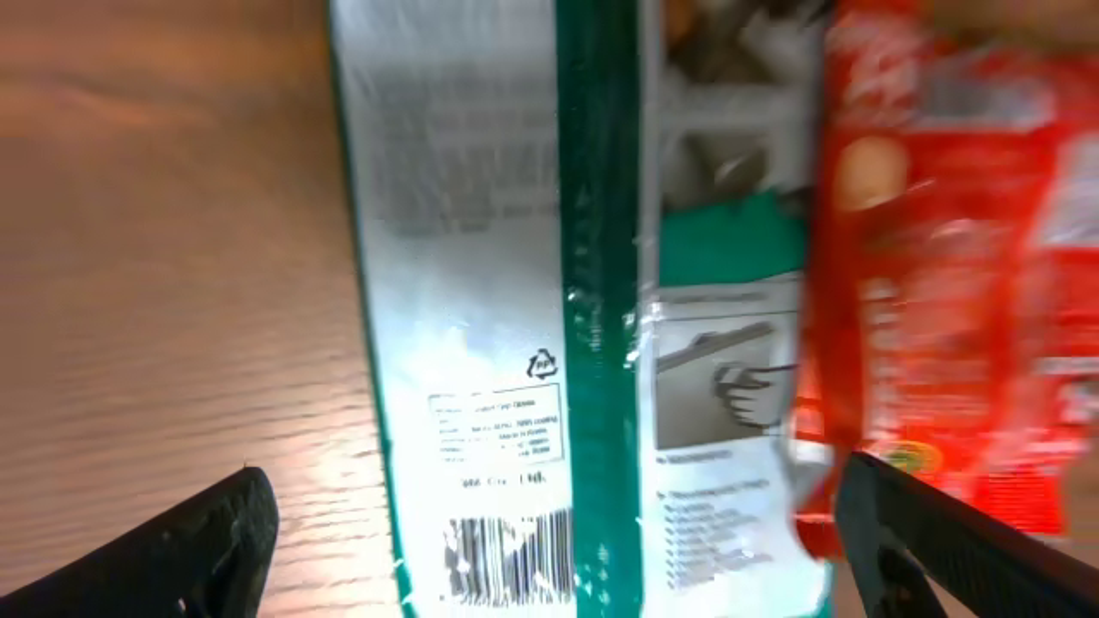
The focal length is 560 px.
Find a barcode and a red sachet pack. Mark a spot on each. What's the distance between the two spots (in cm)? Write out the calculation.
Barcode: pixel (509, 551), depth ≈ 15.8 cm
Red sachet pack: pixel (952, 345), depth ≈ 16.1 cm
Gap in the image plane ≈ 14.1 cm
Depth gap = 16.1 − 15.8 = 0.3 cm
Distance = √(gap in the image plane² + depth gap²) = √(14.1² + 0.3²) = 14.1 cm
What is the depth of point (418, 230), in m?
0.135
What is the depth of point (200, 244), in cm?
16.4
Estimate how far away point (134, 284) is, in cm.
16.4
